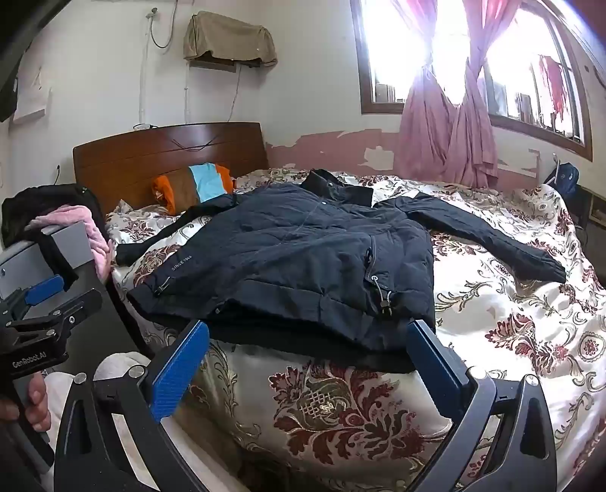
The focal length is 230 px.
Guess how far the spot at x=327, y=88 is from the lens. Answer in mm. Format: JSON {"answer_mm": 1360}
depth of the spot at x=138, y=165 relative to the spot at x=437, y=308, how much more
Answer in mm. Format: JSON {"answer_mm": 697}
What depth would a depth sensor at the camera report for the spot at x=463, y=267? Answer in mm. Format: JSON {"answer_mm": 331}
